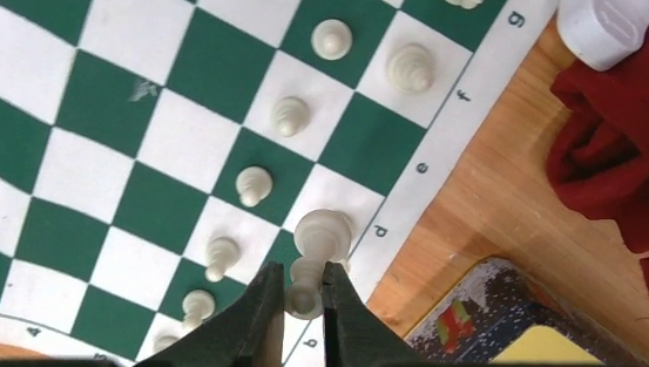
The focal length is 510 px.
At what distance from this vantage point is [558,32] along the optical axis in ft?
0.698

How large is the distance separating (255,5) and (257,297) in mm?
139

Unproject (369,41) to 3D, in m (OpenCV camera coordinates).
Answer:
(0.019, -0.059, 0.213)

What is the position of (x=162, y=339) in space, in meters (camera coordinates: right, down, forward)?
(-0.086, 0.083, 0.265)

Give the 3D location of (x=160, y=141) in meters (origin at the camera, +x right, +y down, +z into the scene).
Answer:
(-0.074, -0.019, 0.227)

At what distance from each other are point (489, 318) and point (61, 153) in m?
0.205

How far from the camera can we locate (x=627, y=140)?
195 mm

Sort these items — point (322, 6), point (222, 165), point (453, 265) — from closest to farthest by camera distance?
point (322, 6) < point (222, 165) < point (453, 265)

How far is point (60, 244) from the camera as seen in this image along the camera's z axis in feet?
0.804

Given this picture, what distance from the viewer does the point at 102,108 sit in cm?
22.1

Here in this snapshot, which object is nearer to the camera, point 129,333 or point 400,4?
point 400,4

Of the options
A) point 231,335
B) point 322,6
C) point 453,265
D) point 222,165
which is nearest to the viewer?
point 231,335

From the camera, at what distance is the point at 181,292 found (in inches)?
10.06

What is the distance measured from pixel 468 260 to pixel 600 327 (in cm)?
8.1

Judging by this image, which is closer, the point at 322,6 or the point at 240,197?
the point at 322,6

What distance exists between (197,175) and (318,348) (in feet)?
0.373

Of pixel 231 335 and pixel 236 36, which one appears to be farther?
pixel 236 36

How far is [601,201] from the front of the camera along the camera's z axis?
0.210 metres

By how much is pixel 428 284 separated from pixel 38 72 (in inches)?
8.08

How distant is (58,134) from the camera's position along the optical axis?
0.225 meters

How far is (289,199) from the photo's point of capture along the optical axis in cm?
23.8

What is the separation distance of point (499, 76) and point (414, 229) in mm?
79

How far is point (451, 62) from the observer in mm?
216
